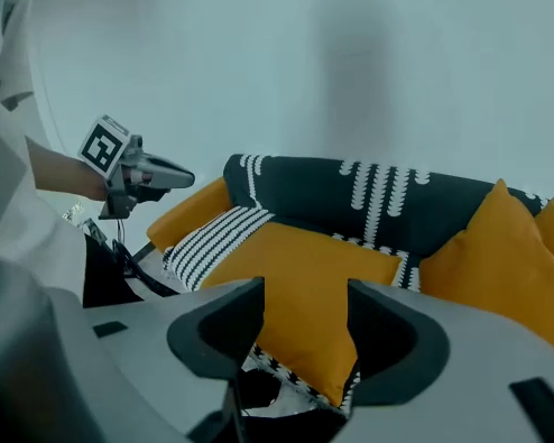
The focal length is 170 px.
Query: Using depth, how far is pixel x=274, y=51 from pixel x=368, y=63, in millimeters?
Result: 368 mm
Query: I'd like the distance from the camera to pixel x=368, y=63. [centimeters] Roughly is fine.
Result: 32 cm
